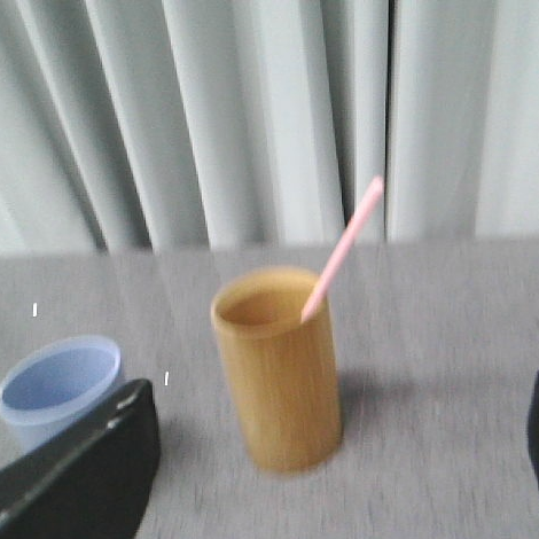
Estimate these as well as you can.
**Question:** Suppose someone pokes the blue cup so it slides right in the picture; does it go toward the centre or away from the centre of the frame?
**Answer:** Toward the centre

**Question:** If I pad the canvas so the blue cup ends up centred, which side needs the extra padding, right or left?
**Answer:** Left

